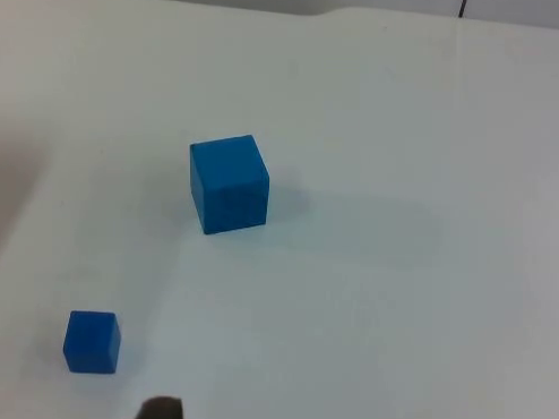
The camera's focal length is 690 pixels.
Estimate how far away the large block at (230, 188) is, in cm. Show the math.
Real size ≈ 6.8 cm
Edge pixels: (222, 139), (237, 229)
Size in pixels = √((237 - 222)² + (229 - 139)²) = 91 px
Depth = focal length · real size / size in pixels = 690 · 6.8 / 91 = 51.6 cm
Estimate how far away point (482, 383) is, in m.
0.44
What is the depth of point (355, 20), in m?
0.71
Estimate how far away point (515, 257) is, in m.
0.51
